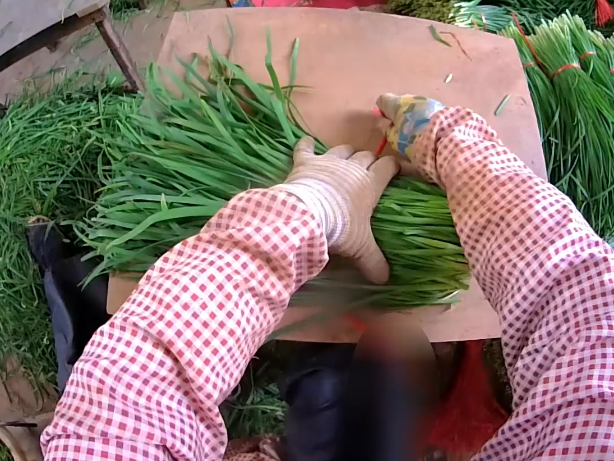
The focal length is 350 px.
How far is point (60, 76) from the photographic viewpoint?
0.903 m

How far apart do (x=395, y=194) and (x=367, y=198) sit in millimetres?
38

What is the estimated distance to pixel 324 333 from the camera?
0.389m

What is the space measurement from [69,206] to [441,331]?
797 mm

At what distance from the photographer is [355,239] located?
0.984 feet

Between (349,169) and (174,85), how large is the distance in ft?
0.962

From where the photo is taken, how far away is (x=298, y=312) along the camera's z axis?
38.8 cm

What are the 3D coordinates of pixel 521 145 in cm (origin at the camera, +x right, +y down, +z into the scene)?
(31.2, -11.7, 41.7)

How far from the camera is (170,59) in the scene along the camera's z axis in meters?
0.448

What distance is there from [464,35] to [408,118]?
10.51 inches

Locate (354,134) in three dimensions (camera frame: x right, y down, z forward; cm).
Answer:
(6.1, -12.0, 42.0)

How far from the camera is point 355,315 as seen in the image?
0.378 m

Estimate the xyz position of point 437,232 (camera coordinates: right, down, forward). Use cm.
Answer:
(12.4, 0.3, 31.0)

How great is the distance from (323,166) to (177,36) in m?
0.358

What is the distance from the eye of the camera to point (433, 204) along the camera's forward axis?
321mm

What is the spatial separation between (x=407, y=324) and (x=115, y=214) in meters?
0.358

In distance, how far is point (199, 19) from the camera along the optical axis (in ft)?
1.504

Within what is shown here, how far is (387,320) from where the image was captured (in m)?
0.380
